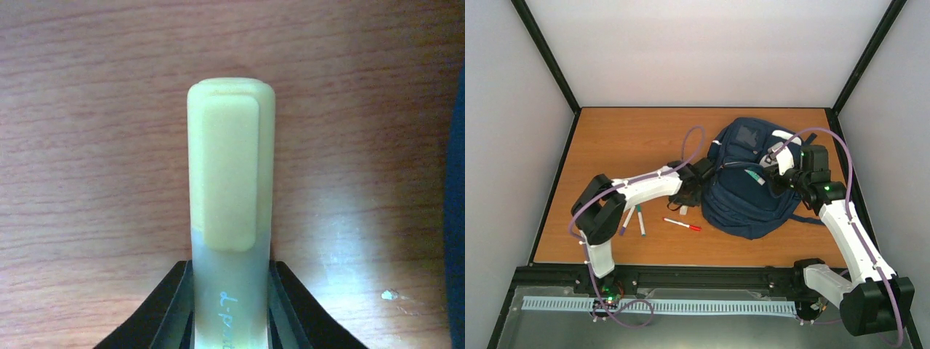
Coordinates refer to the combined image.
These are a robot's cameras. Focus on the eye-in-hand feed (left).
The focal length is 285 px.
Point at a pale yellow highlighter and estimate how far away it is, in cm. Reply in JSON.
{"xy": [230, 218], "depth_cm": 8.1}
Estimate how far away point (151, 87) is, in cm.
8.7
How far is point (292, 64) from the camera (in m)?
0.083
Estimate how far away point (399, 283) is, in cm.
9.7
